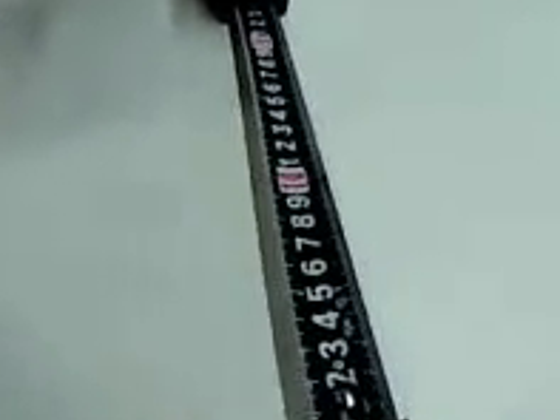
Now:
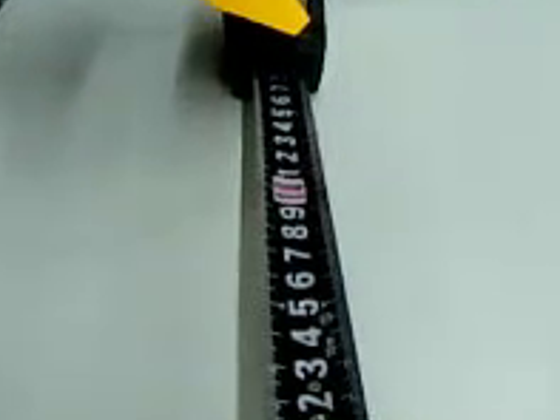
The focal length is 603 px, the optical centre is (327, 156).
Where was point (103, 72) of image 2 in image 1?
[104, 25]
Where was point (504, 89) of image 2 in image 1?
[450, 6]
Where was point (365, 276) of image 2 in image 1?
[349, 148]
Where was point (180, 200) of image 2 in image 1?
[189, 110]
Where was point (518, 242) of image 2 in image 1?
[471, 115]
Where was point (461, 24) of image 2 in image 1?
out of view
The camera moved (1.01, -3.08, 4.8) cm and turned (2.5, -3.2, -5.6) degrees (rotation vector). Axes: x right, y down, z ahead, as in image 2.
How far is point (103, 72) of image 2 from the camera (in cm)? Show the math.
In image 1: (104, 25)
Lens distortion: too large to triangulate
Estimated depth ≈ 29.1 cm
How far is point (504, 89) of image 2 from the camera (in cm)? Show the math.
In image 1: (450, 6)
Lens distortion: too large to triangulate
Estimated depth ≈ 28.1 cm
